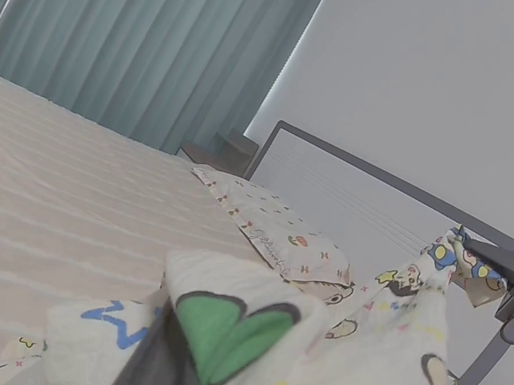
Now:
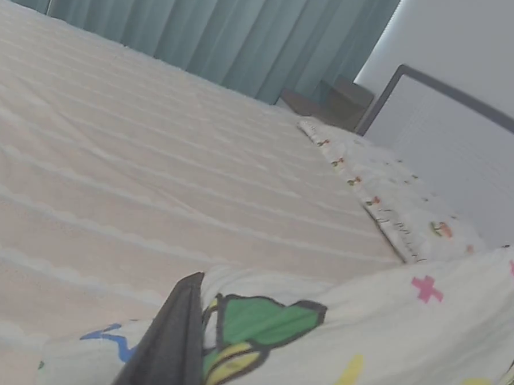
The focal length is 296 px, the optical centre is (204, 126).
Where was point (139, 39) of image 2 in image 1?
[60, 91]
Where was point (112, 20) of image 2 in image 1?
[38, 73]
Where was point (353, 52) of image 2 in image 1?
[243, 110]
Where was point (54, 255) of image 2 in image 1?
[27, 241]
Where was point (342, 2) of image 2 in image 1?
[234, 69]
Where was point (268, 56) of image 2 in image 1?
[170, 113]
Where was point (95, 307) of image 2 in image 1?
[57, 268]
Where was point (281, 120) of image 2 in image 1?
[178, 167]
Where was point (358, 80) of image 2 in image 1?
[247, 133]
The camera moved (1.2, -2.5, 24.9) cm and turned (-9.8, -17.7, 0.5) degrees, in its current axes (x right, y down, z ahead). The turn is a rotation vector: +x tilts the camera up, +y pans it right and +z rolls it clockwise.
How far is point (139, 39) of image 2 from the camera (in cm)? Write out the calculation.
Match in image 1: (60, 91)
Lens distortion: too large to triangulate
Depth ≈ 138.7 cm
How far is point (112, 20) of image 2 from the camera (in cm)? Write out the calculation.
Match in image 1: (38, 73)
Lens distortion: too large to triangulate
Depth ≈ 133.8 cm
